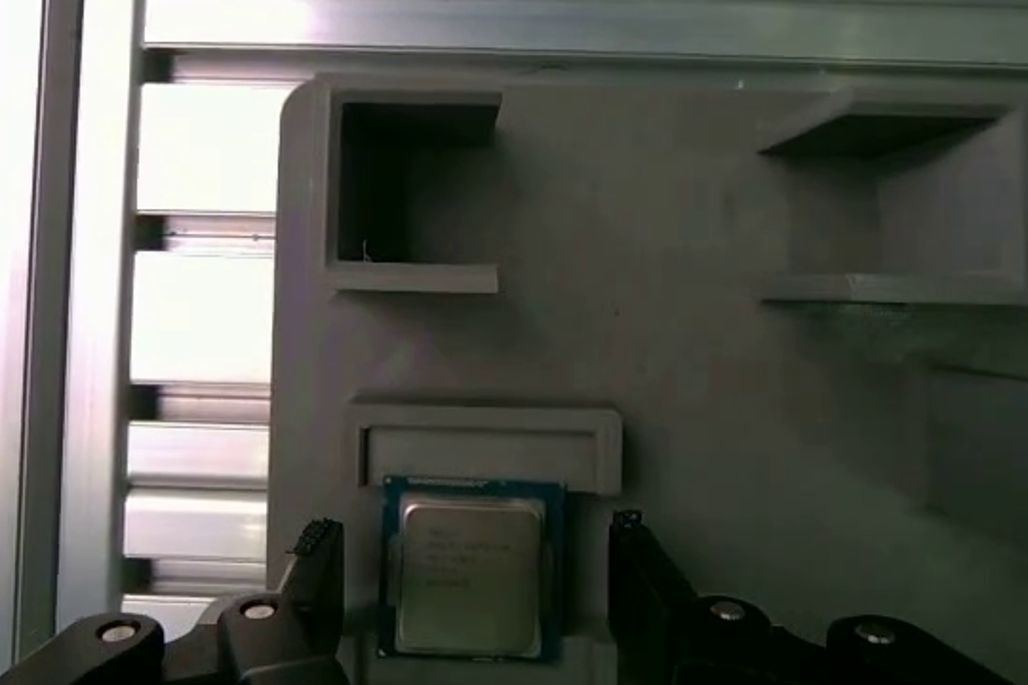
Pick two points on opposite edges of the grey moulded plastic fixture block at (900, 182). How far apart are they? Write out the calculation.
Real size ≈ 3.8 cm
Edge pixels: (900, 92), (900, 303)
Size in pixels = 303 − 92 = 211 px
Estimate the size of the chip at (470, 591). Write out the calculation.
Real size ≈ 3.5 cm
Edge pixels: (468, 657), (474, 482)
Size in pixels = √((474 − 468)² + (657 − 482)²) = 175 px
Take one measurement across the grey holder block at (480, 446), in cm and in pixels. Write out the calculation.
Real size ≈ 5.7 cm
Edge pixels: (347, 440), (621, 453)
Size in pixels = √((621 − 347)² + (453 − 440)²) = 274 px
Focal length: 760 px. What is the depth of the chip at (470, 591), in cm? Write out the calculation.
Distance = focal length × real size / size in pixels = 760 × 3.5 / 175 = 15.2 cm
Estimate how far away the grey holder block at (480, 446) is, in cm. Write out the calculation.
Distance = focal length × real size / size in pixels = 760 × 5.7 / 274 = 15.8 cm
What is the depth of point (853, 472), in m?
0.166
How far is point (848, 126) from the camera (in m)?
0.142
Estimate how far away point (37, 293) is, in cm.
17.7
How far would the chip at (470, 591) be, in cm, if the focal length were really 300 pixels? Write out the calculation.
Distance = focal length × real size / size in pixels = 300 × 3.5 / 175 = 6.0 cm
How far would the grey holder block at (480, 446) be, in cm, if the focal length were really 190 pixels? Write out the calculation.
Distance = focal length × real size / size in pixels = 190 × 5.7 / 274 = 4.0 cm
